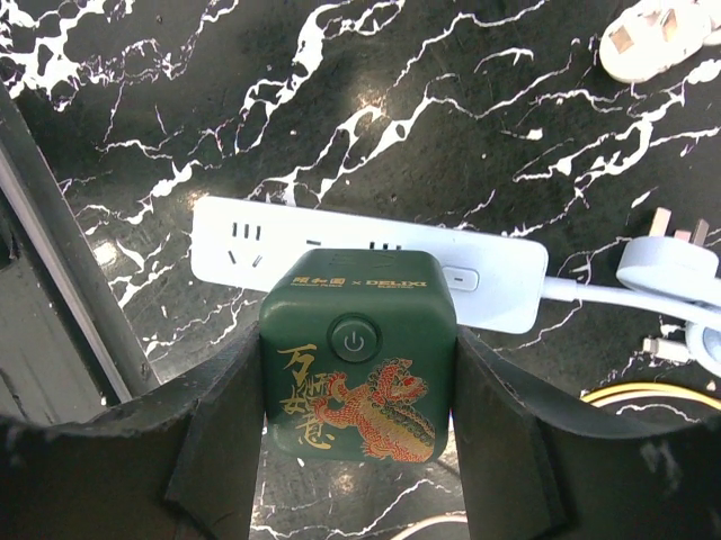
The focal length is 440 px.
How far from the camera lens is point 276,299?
124 millimetres

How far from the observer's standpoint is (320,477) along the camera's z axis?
268 mm

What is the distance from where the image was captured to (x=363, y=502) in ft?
0.874

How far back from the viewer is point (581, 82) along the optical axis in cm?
20.7

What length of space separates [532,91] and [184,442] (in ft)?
0.698

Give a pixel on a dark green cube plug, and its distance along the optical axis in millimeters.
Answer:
(358, 360), 124 millimeters

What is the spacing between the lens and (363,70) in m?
0.223

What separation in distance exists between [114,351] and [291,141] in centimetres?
17.9

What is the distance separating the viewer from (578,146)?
0.212 metres

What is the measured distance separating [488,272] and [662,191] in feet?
0.311

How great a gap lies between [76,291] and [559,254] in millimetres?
290

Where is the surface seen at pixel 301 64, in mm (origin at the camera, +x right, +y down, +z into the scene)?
(-33, -109, 228)

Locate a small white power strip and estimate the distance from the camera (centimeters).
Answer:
(242, 245), 22.2 centimeters

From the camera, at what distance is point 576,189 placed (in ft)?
0.706

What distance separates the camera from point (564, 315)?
22.7 centimetres

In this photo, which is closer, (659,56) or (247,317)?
(659,56)

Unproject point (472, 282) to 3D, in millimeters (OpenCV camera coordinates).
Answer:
(50, 4, 203)

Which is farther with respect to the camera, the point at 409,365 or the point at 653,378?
the point at 653,378

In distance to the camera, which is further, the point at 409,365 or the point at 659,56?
the point at 659,56
